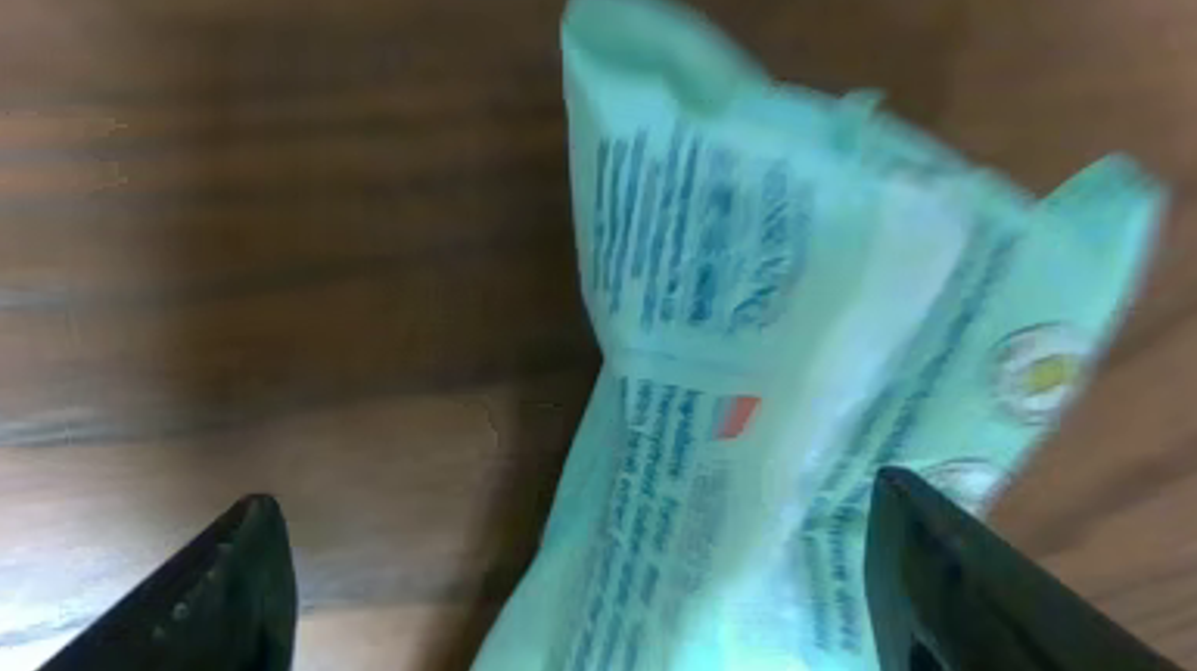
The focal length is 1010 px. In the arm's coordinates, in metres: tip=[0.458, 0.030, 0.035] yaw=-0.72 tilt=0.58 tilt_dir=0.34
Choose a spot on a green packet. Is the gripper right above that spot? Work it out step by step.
Green packet: at (856, 305)
Where the gripper would land: (458, 487)
Gap right in the picture ≈ 0.038 m
Gap up in the picture ≈ 0.025 m
Picture right, in the arm's axes = (cos(yaw), sin(yaw)) = (cos(-0.72), sin(-0.72)) = (0.752, -0.659)
Picture up, in the arm's axes = (-sin(yaw), cos(yaw)) = (0.659, 0.752)
Move = gap right * picture right + gap up * picture up = 0.038 * (0.752, -0.659) + 0.025 * (0.659, 0.752) = (0.045, -0.006) m
Goal = tip + move = (0.458, 0.030) + (0.045, -0.006) = (0.503, 0.024) m
Distance to move = sqrt(0.045^2 + (-0.006)^2) = 0.045 m
Lined up (within 0.02 m)? 0.045 >= 0.02, so no
